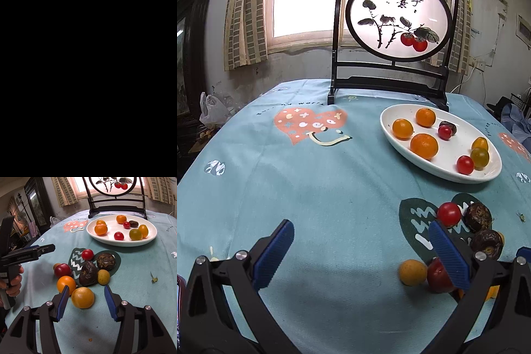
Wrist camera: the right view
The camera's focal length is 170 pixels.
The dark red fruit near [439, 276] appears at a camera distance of 10.9 centimetres.
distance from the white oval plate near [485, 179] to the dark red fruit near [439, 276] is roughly 15.8 centimetres
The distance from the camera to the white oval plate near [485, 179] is 18.2 centimetres.
